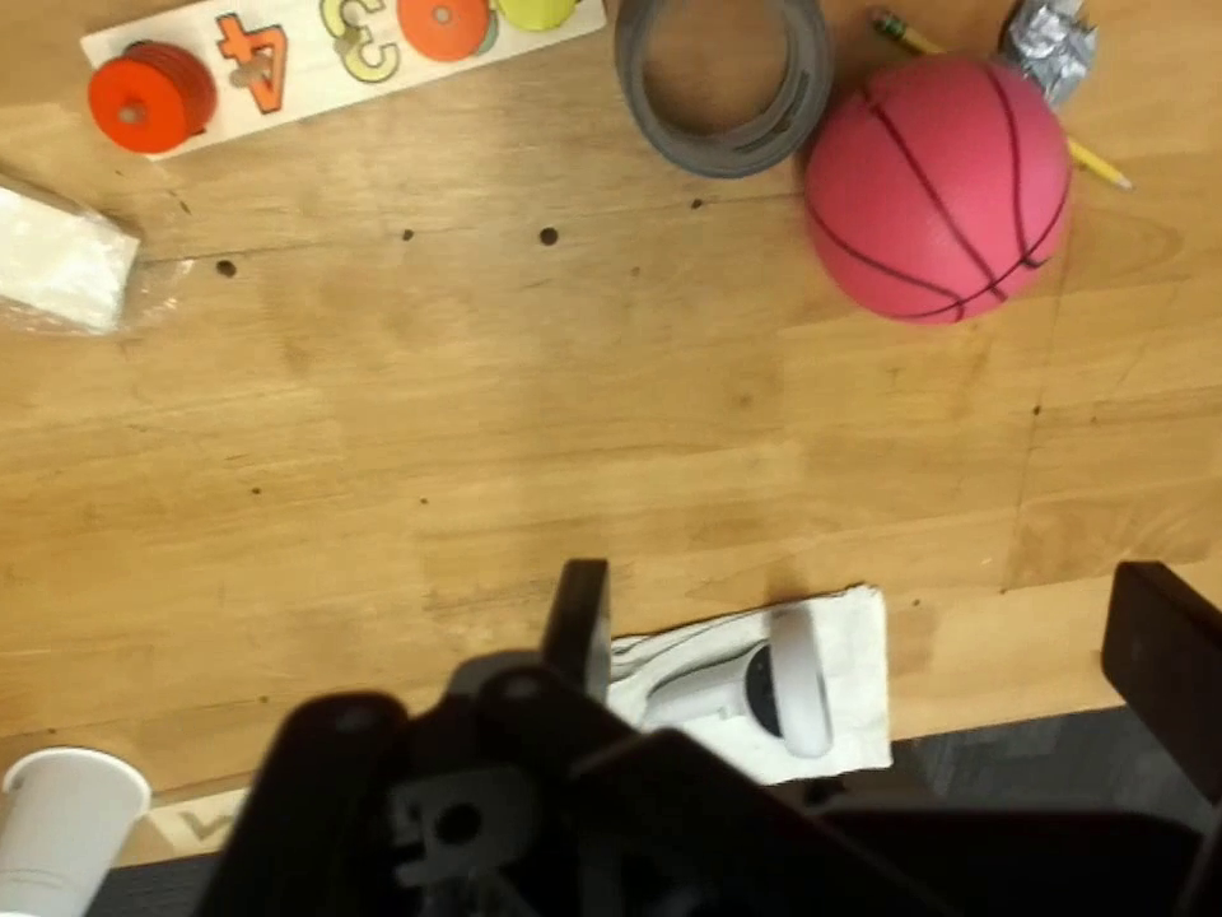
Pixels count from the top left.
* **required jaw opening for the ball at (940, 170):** 0.11 metres
